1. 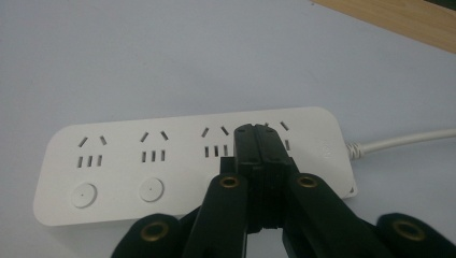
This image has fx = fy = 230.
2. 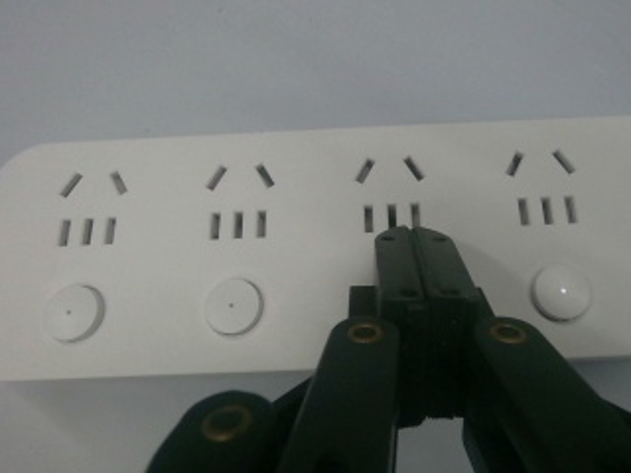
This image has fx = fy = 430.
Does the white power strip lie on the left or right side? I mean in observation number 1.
Left.
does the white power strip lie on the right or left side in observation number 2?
Left.
